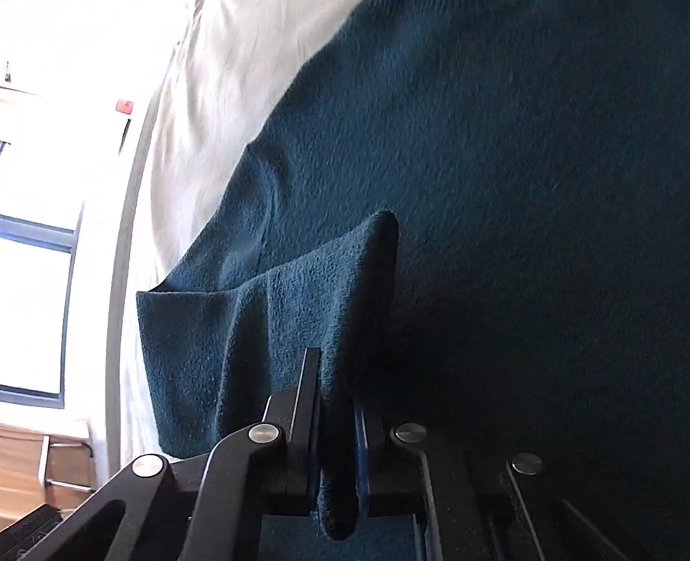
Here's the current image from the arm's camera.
pixel 613,424 z-depth (inches)	3.1
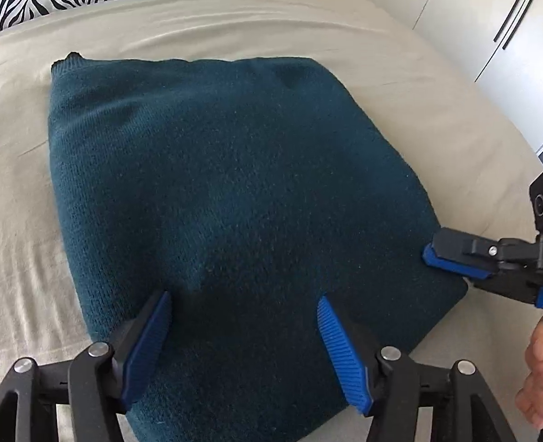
pixel 427,373 z-depth (inches)	2.7
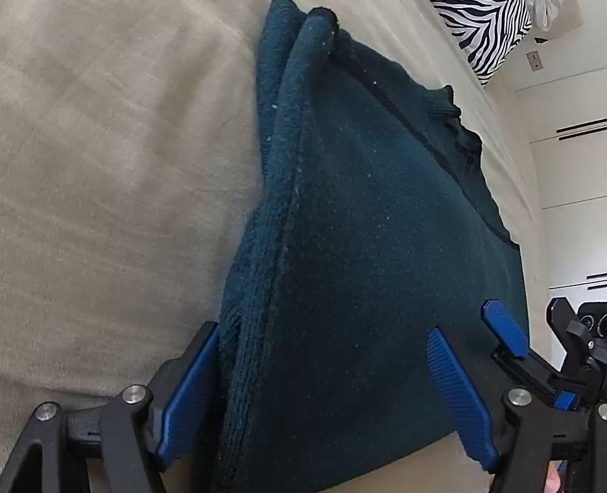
pixel 404,301 z-depth (inches)	6.6
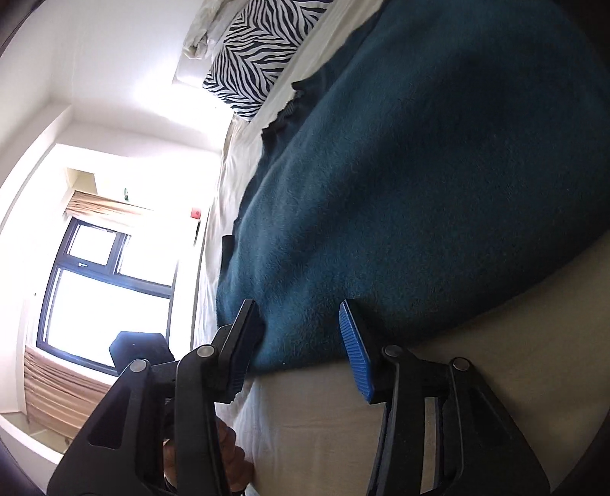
pixel 303,51 z-depth (inches)	15.3
